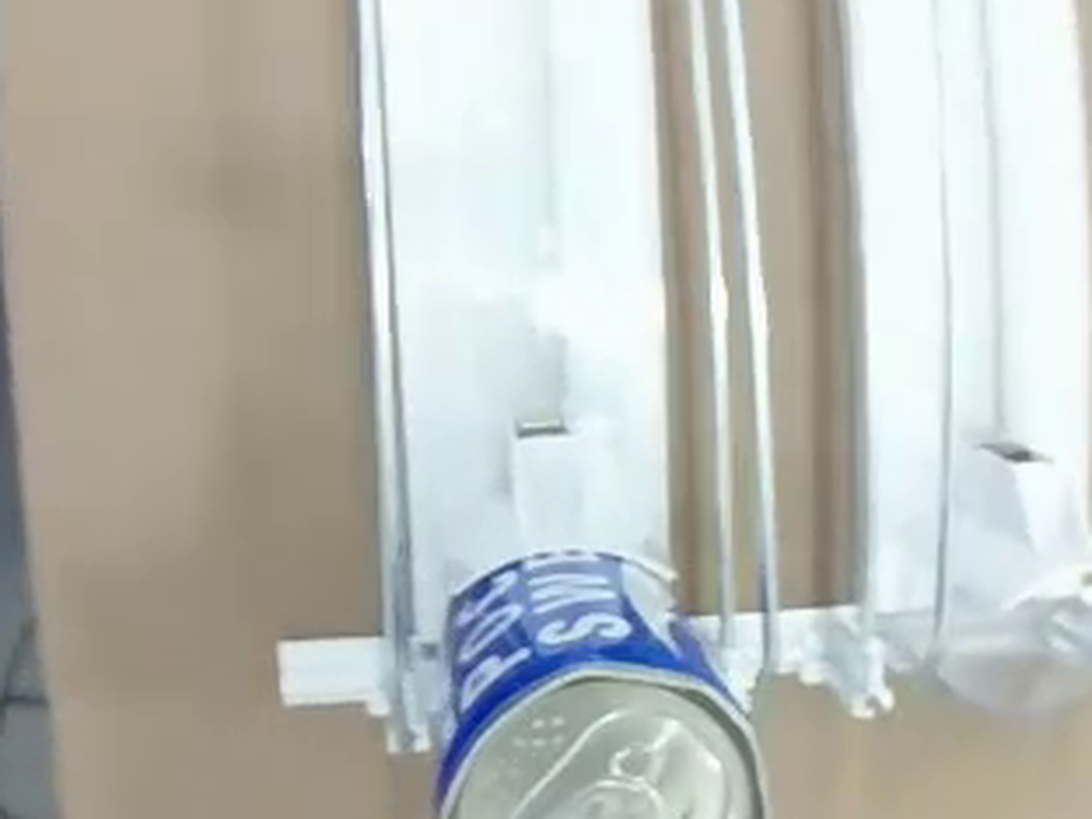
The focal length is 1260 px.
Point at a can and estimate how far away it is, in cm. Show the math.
Position in the image: (603, 813)
Opposite edges: (442, 761), (757, 761)
Apparent size = 757 - 442 = 315 px
Real size ≈ 4.8 cm
Depth = focal length · real size / apparent size = 1260 · 4.8 / 315 = 19.2 cm
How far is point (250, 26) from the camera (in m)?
0.29
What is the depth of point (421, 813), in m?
0.34
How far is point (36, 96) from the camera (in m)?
0.30
